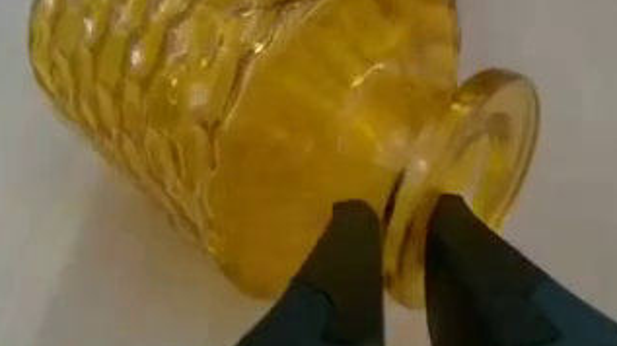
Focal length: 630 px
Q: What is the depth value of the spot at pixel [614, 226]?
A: Depth: 6.6 inches.
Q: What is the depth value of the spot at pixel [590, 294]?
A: Depth: 6.2 inches.
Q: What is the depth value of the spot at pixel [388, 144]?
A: Depth: 4.3 inches.
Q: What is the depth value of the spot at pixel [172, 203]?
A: Depth: 4.7 inches.
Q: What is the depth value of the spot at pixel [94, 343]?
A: Depth: 5.8 inches.
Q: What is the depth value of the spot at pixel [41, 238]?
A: Depth: 6.3 inches.
